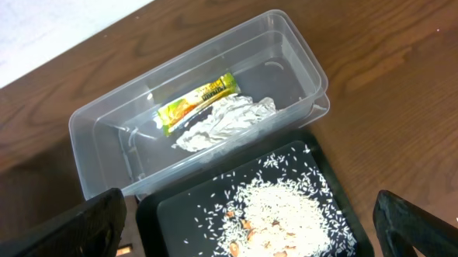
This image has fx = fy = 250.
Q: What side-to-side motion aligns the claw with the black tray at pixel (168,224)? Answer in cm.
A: left 11.7 centimeters
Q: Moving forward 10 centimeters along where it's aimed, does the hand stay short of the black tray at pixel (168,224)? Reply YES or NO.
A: YES
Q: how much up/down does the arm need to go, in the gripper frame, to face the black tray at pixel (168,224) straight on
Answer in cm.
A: down 22.5 centimeters
